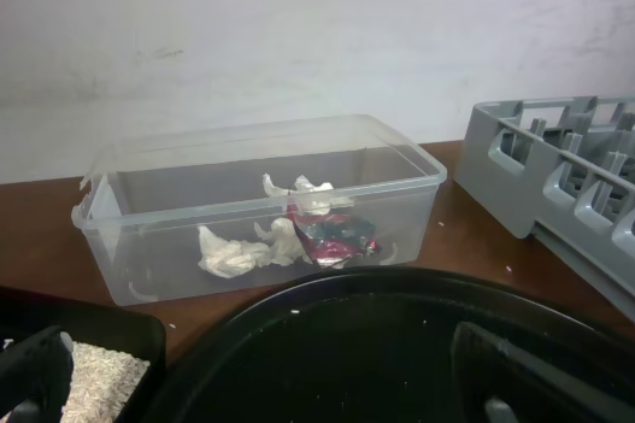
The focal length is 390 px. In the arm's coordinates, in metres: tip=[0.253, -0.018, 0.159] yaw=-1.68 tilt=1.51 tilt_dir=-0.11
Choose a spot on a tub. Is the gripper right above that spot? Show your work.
Tub: at (263, 206)
Spot straight below the gripper: below the picture
Gap right in the picture ≈ -0.004 m
Gap up in the picture ≈ 0.202 m
Picture right, in the arm's axes = (cos(yaw), sin(yaw)) = (cos(-1.68), sin(-1.68)) = (-0.109, -0.994)
Picture up, in the arm's axes = (-sin(yaw), cos(yaw)) = (0.994, -0.109)
Move = gap right * picture right + gap up * picture up = -0.004 * (-0.109, -0.994) + 0.202 * (0.994, -0.109) = (0.201, -0.018) m
Goal = tip + move = (0.253, -0.018) + (0.201, -0.018) = (0.454, -0.036) m
Distance to move = sqrt(0.201^2 + (-0.018)^2) = 0.202 m
Lined up (within 0.02 m)? 0.202 >= 0.02, so no
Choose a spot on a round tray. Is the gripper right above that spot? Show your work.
Round tray: at (360, 350)
Spot straight below the gripper: below the picture
Gap right in the picture ≈ 0.066 m
Gap up in the picture ≈ 0.137 m
Picture right, in the arm's axes = (cos(yaw), sin(yaw)) = (cos(-1.68), sin(-1.68)) = (-0.109, -0.994)
Picture up, in the arm's axes = (-sin(yaw), cos(yaw)) = (0.994, -0.109)
Move = gap right * picture right + gap up * picture up = 0.066 * (-0.109, -0.994) + 0.137 * (0.994, -0.109) = (0.129, -0.081) m
Goal = tip + move = (0.253, -0.018) + (0.129, -0.081) = (0.382, -0.099) m
Distance to move = sqrt(0.129^2 + (-0.081)^2) = 0.152 m
Lined up (within 0.02 m)? 0.152 >= 0.02, so no
